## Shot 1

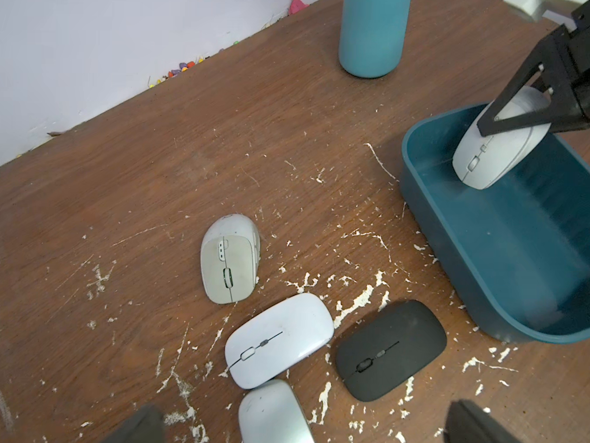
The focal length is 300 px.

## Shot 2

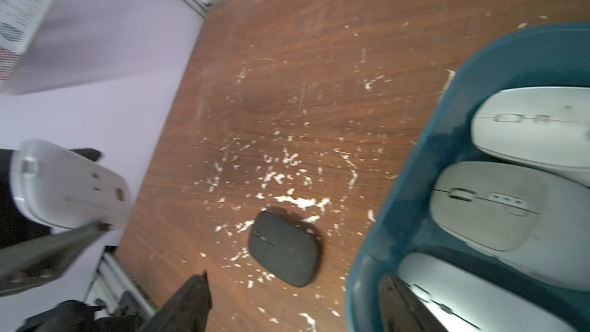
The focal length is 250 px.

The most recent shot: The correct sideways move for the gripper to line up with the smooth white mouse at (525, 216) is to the right.
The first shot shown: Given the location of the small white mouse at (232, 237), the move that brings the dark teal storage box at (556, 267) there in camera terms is 34.9 centimetres to the left, 3.0 centimetres up and 0.0 centimetres back.
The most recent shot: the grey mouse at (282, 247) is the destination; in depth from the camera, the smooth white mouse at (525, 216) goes farther
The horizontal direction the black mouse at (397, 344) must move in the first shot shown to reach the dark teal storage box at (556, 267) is right.
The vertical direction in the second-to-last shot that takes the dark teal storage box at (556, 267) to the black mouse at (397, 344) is down.
